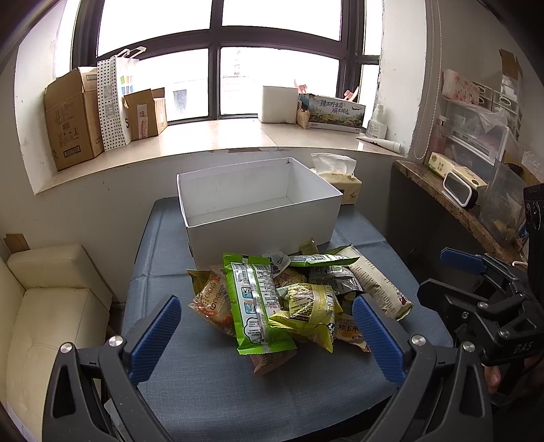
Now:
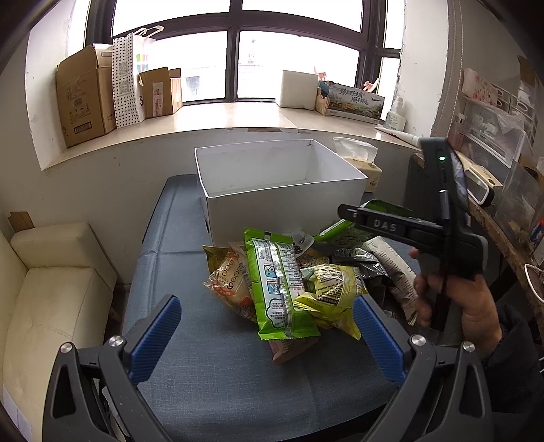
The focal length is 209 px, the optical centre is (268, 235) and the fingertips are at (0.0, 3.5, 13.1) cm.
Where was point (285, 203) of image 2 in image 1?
[262, 225]
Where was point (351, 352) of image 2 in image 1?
[328, 363]
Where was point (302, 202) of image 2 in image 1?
[279, 223]
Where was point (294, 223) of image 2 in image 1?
[273, 243]
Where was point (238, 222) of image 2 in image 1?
[218, 247]
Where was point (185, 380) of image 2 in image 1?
[177, 392]
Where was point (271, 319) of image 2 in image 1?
[248, 336]
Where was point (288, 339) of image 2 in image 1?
[266, 353]
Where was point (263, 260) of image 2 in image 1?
[240, 282]
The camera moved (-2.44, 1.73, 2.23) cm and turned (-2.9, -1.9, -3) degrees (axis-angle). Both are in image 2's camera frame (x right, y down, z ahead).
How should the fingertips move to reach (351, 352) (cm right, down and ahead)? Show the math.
Same point in image 1: (328, 363)
Lens distortion: too large to triangulate
Depth by eye ~ 23.5 cm
Right of the camera ~ 11.2 cm
Down from the camera ~ 15.8 cm
Offset = (right, down, depth) - fingertips = (11.2, 15.8, 23.5) - (0.0, 3.5, 13.1) = (11.2, 12.3, 10.4) cm
Would the fingertips close on that exact spot? no
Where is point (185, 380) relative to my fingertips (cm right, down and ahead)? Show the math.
Same point in image 1: (177, 392)
Lens distortion: too large to triangulate
Depth by eye ~ 19.5 cm
Right of the camera ~ -10.1 cm
Down from the camera ~ 17.7 cm
Offset = (right, down, depth) - fingertips = (-10.1, 17.7, 19.5) - (0.0, 3.5, 13.1) = (-10.1, 14.2, 6.4) cm
Would the fingertips close on that exact spot? no
